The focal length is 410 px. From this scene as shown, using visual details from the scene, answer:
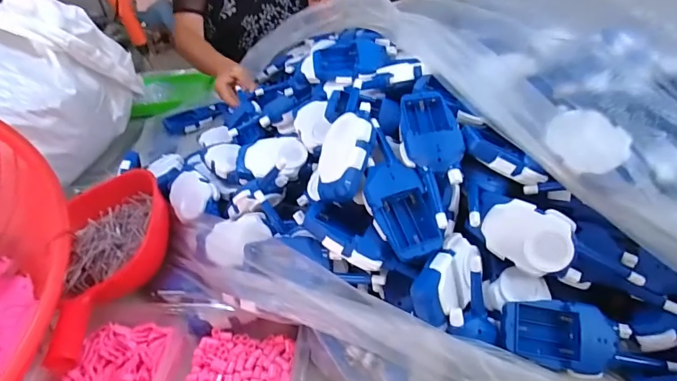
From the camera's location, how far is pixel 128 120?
0.909 metres

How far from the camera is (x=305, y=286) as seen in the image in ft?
1.480

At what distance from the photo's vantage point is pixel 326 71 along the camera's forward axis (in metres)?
0.607

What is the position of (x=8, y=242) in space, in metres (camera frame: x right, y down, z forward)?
(-0.478, 0.075, 0.601)

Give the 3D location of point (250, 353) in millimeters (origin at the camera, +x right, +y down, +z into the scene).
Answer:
(-108, 200, 510)

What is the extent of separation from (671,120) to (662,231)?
0.356 feet

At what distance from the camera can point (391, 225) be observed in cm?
43.8

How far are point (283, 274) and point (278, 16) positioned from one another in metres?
0.906

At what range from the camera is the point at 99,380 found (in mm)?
494

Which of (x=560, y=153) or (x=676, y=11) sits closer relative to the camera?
(x=560, y=153)

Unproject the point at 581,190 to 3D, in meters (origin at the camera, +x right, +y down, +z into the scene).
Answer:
(0.251, 0.000, 0.428)

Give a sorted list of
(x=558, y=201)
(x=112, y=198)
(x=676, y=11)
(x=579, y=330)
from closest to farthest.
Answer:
(x=579, y=330) → (x=558, y=201) → (x=676, y=11) → (x=112, y=198)

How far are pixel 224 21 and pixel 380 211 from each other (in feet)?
2.997

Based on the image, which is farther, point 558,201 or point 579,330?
point 558,201

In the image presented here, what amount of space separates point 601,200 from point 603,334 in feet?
0.425

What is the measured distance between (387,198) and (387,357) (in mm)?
161

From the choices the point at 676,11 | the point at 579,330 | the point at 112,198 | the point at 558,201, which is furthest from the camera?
the point at 112,198

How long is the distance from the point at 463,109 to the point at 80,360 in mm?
556

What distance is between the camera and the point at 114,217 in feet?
2.117

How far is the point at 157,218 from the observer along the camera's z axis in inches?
22.89

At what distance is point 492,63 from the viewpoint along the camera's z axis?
1.721 feet

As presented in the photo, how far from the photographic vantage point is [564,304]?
41.7cm
